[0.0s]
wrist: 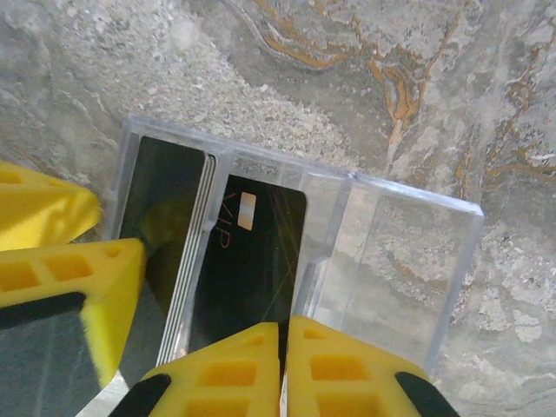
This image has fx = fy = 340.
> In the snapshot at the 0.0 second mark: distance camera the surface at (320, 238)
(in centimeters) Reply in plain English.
The camera is 14.9 cm from the surface at (320, 238).
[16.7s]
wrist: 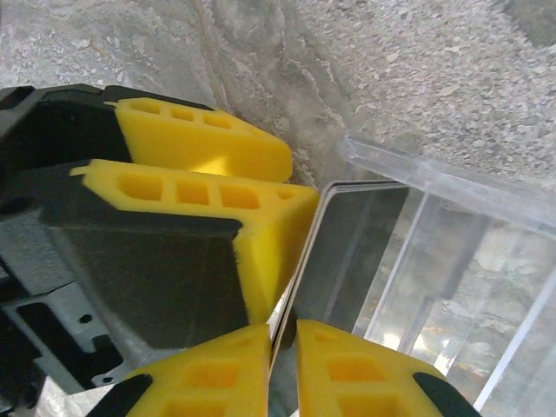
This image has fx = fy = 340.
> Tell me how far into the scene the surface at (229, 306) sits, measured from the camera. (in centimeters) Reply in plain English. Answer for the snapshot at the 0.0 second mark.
Estimated at 10.5 cm.
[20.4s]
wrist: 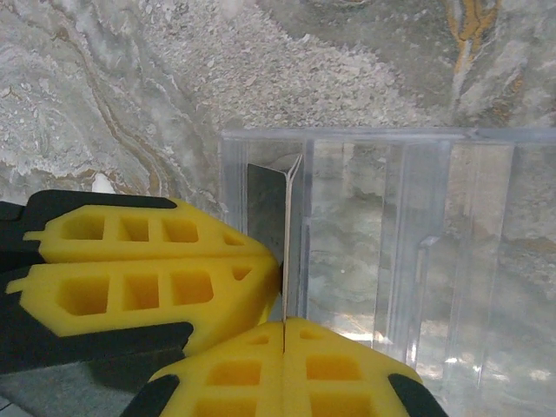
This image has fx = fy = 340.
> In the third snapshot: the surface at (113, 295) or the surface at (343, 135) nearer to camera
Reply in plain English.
That would be the surface at (113, 295).
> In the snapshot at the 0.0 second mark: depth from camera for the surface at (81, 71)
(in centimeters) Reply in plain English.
It's roughly 14.3 cm from the lens.
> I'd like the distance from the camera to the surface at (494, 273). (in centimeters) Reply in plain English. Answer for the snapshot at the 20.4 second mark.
About 12.3 cm from the camera.
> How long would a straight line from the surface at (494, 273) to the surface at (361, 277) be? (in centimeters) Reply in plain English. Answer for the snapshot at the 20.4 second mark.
I get 4.9 cm.
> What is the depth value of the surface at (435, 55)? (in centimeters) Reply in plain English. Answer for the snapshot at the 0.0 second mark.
About 14.1 cm from the camera.
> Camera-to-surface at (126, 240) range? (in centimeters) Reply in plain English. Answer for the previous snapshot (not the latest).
About 6.5 cm from the camera.
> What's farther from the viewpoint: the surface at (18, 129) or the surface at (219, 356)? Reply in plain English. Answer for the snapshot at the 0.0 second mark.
That would be the surface at (18, 129).
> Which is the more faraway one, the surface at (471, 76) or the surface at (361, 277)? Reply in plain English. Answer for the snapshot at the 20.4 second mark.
The surface at (361, 277) is more distant.
